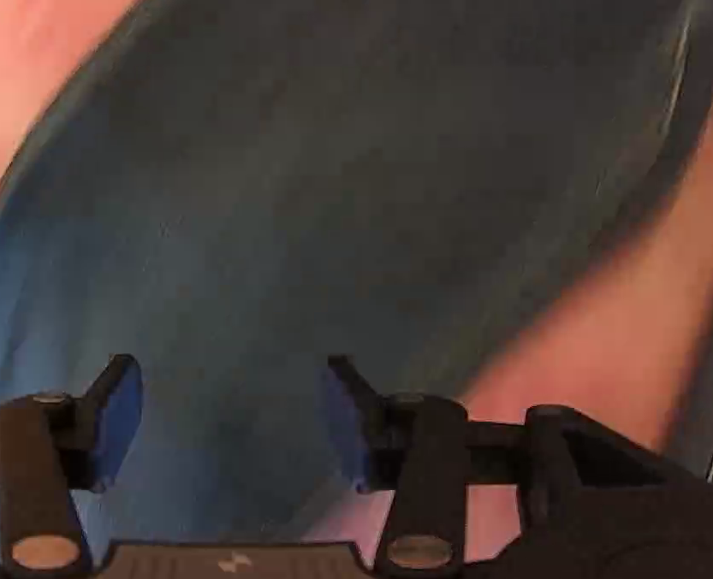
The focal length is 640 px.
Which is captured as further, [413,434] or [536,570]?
[413,434]

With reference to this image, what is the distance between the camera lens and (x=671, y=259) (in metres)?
0.222

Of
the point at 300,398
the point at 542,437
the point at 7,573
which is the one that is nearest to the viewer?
the point at 7,573

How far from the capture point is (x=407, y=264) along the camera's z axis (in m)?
0.210

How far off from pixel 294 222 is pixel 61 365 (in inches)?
3.91

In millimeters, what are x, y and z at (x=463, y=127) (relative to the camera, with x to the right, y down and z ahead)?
(39, -56, 216)

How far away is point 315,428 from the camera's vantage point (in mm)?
207

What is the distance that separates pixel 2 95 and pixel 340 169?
0.165 meters

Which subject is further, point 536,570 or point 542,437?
point 542,437

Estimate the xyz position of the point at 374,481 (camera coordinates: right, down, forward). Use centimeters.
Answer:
(0.4, 3.2, 10.2)

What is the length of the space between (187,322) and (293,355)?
0.037 m

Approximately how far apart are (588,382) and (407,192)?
3.74 inches

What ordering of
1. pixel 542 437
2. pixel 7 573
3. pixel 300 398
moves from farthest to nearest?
1. pixel 300 398
2. pixel 542 437
3. pixel 7 573

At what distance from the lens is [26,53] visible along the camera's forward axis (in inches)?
9.84

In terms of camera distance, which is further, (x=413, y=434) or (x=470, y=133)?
(x=470, y=133)

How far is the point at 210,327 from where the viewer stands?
20.6 centimetres

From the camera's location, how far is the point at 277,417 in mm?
207

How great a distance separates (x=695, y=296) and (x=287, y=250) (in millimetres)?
156

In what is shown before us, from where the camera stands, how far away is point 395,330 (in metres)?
0.209

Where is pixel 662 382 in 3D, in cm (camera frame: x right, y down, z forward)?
(11.7, 3.6, 21.9)

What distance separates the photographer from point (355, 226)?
20.7 centimetres

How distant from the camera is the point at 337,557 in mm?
66

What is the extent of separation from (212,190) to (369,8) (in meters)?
0.091
